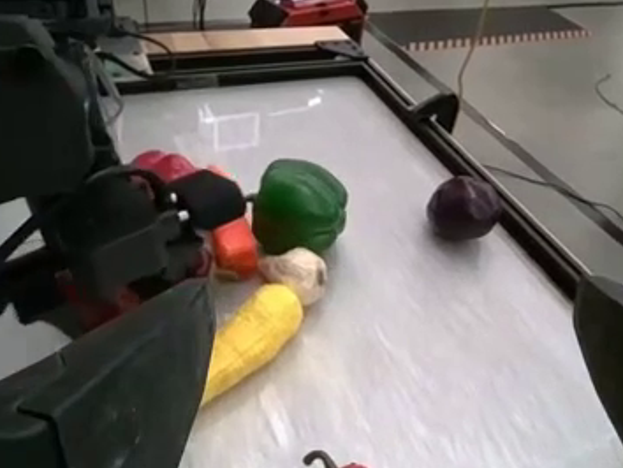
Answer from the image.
Is the separation between the yellow corn cob near (x=263, y=326) and the tool tip below 70 centimeters? Answer: yes
